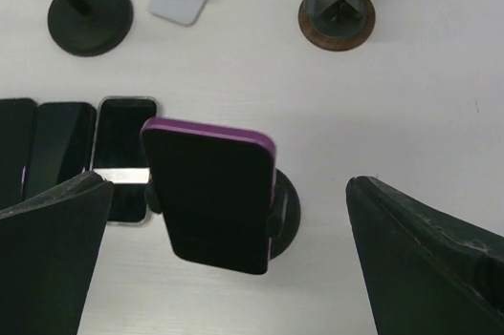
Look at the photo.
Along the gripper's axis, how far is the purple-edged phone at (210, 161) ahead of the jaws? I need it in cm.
4.4
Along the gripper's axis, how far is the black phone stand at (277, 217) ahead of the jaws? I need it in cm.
3.4
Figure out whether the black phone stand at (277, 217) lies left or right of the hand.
right
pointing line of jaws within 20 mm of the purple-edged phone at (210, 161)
No.
